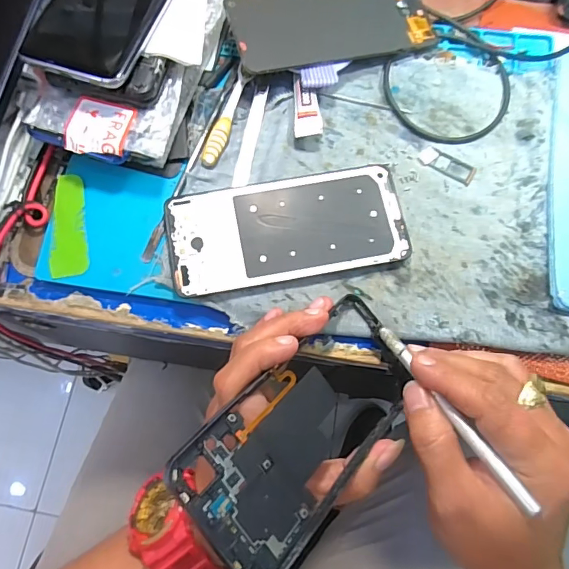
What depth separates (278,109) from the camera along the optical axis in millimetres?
332

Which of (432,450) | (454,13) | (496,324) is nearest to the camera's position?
(432,450)

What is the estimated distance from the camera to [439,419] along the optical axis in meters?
0.248

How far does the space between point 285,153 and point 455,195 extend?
0.408ft

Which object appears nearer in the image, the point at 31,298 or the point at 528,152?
the point at 31,298

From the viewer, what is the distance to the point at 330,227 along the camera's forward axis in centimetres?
30.4

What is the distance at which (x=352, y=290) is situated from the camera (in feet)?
0.984

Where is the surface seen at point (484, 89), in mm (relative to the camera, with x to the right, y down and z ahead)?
(151, -148, 345)

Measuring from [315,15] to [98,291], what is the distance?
25.9 centimetres

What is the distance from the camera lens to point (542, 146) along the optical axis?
331 mm

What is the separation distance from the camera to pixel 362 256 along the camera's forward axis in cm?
30.1

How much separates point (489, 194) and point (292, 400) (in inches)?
8.05

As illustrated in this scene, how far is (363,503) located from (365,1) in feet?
1.709

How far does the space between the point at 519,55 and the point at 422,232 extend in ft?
0.552

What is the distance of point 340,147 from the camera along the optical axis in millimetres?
330

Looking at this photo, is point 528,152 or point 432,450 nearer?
point 432,450

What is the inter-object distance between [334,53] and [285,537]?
312 mm

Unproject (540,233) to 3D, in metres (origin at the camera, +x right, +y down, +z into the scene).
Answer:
(0.174, -0.035, 0.313)

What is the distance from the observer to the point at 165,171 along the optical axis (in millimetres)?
316

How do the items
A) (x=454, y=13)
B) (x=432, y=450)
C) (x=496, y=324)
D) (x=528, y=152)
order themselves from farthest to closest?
(x=454, y=13)
(x=528, y=152)
(x=496, y=324)
(x=432, y=450)

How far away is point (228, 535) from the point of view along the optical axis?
0.670 feet

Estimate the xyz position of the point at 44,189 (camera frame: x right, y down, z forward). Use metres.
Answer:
(-0.168, -0.067, 0.310)

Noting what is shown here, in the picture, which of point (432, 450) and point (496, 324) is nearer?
point (432, 450)
